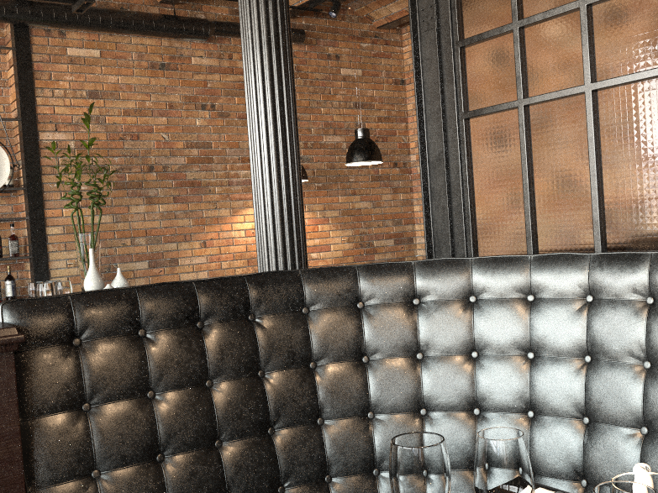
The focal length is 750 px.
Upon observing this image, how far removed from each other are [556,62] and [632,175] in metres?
0.53

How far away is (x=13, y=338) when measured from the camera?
5.79 feet

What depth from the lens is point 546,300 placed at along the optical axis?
2.24 m

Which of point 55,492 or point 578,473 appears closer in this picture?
point 55,492

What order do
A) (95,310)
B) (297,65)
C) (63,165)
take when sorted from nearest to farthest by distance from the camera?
1. (95,310)
2. (63,165)
3. (297,65)

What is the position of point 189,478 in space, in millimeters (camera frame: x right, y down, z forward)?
(-387, 643, 2071)

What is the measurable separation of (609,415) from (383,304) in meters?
0.75

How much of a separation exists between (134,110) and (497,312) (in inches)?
202

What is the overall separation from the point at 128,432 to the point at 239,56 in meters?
5.79

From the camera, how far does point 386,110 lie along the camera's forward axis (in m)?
8.34

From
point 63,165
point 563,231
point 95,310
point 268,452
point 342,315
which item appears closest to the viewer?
point 95,310

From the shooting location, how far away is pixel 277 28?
2.88 m

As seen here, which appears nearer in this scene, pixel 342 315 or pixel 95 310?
pixel 95 310

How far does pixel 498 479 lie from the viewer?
1111 mm

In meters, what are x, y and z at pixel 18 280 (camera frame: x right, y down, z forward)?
(-2.70, 0.30, 6.49)

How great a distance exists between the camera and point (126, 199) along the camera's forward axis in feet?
21.8

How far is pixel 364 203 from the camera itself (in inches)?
320

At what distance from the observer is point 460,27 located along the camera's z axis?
3.15 metres

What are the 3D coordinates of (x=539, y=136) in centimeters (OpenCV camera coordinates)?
(81, -42, 286)

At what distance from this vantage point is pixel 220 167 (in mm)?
7158

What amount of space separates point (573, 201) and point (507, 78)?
583 millimetres

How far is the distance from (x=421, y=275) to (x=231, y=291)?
61 cm

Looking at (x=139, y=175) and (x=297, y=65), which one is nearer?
(x=139, y=175)
